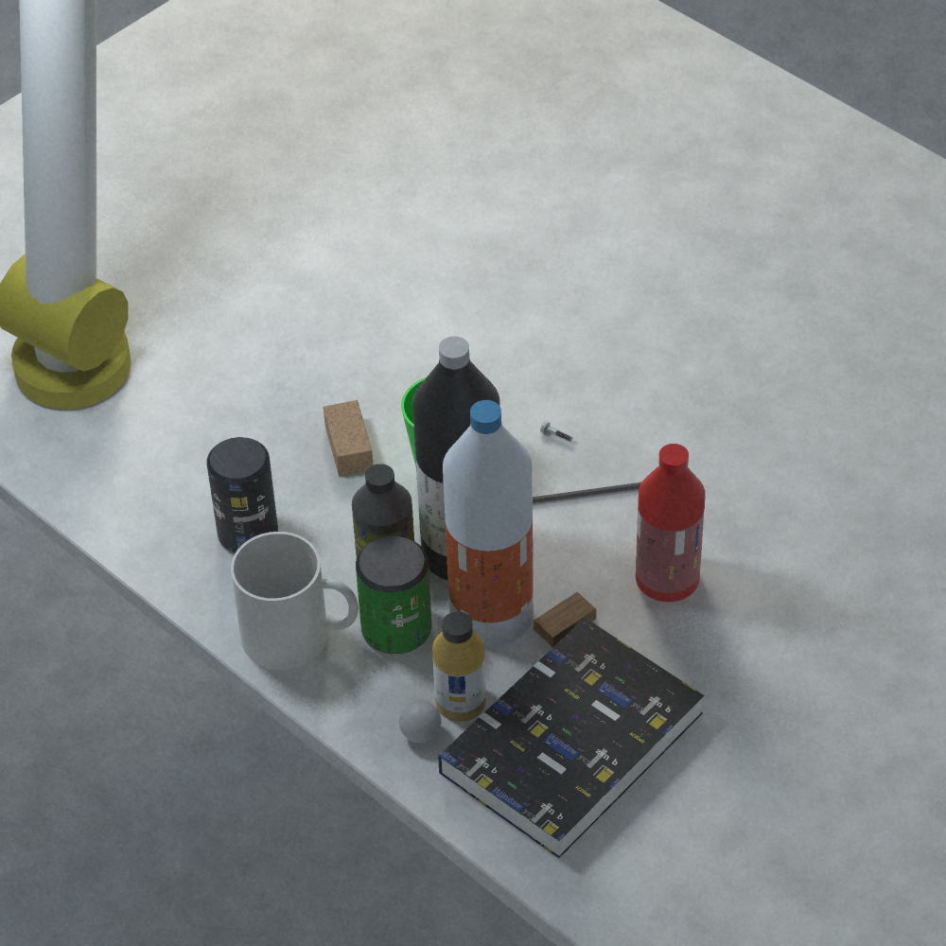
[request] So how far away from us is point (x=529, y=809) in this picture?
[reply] 8.2 feet
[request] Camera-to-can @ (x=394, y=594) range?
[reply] 8.5 feet
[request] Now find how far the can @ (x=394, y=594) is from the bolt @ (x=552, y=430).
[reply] 1.2 feet
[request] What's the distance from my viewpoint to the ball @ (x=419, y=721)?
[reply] 8.4 feet
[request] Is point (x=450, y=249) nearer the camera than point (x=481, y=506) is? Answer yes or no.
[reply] no
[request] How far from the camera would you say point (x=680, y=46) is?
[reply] 10.9 feet
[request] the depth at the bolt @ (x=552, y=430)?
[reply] 9.4 feet
